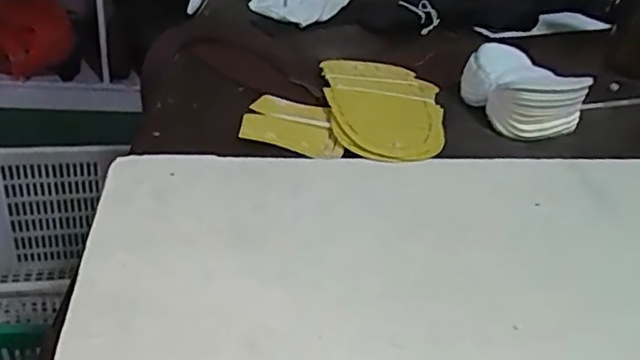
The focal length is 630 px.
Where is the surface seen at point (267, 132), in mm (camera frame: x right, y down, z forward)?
(-42, -38, 502)

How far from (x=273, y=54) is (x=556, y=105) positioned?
284mm

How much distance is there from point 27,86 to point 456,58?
5.741 ft

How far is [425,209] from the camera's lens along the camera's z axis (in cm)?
44.1

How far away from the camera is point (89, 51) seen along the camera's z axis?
84.82 inches

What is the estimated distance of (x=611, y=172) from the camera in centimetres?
50.9

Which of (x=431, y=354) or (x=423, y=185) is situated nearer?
(x=431, y=354)

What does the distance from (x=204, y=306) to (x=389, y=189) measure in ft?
0.587

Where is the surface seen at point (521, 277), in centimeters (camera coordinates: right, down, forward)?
(12.5, 6.0, 38.8)

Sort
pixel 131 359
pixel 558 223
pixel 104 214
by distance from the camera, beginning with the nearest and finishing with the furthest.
pixel 131 359 → pixel 104 214 → pixel 558 223

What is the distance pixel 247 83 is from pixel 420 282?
0.953ft

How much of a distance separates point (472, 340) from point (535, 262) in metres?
0.096

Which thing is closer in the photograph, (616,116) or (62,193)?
(616,116)

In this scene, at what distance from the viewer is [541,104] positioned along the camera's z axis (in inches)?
21.52

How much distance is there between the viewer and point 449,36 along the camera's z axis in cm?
79.4

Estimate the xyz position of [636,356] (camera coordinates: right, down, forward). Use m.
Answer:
(0.169, 0.094, 0.334)

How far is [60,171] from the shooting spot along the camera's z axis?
1.329 m

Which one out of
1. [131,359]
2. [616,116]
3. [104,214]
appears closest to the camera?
[131,359]

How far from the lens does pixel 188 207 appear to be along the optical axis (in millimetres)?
407

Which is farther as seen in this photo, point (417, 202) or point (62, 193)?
point (62, 193)

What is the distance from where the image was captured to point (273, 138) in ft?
1.633

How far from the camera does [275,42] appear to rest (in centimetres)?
68.5

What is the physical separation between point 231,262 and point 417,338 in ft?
0.375
